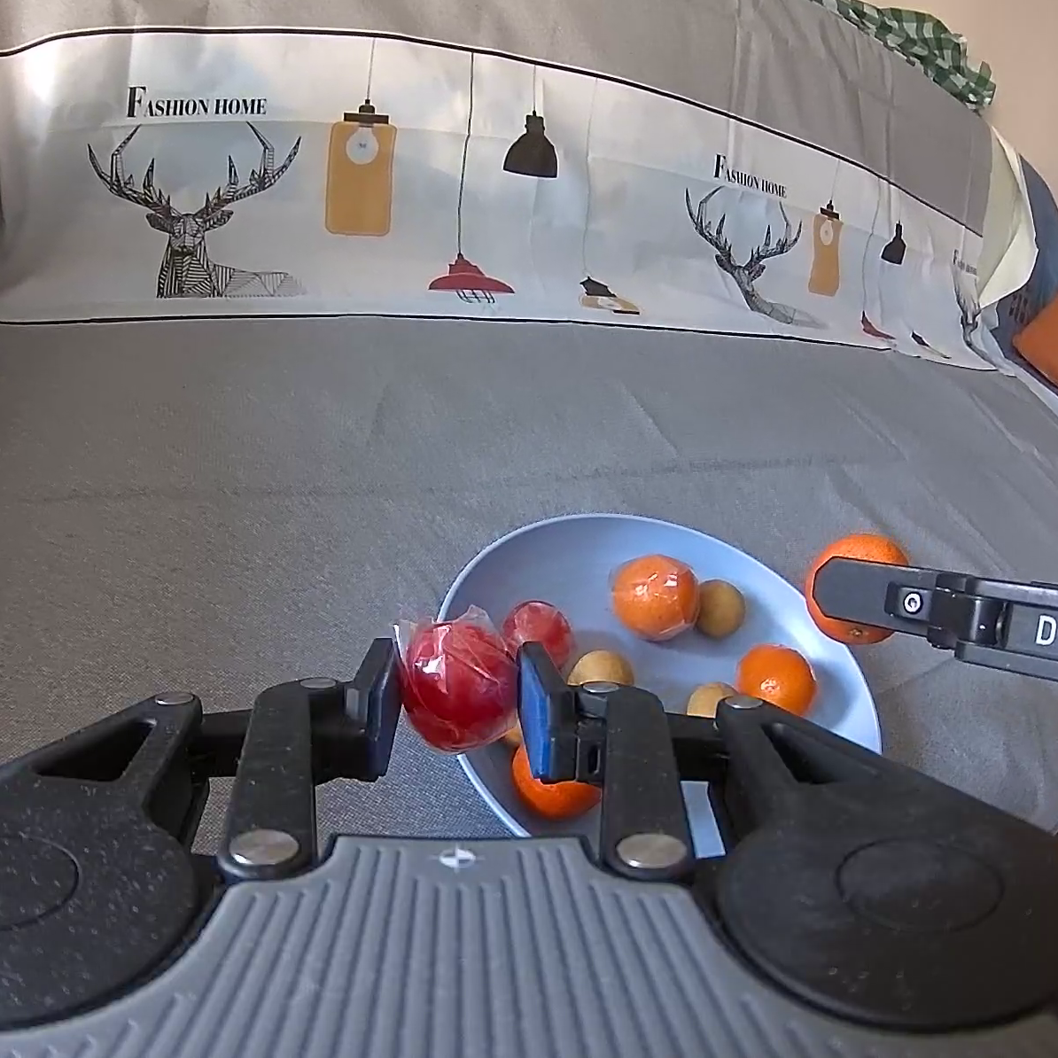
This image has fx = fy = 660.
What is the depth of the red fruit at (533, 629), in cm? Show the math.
Physical size ≈ 2.9 cm
Edge pixels: (505, 619), (573, 645)
Size in pixels = √((573 − 505)² + (645 − 619)²) = 73 px
Depth = focal length × physical size ÷ size in pixels = 660 × 2.9 ÷ 73 = 26.2 cm
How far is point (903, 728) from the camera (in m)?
0.268
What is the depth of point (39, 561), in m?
0.257
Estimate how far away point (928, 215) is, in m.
0.784
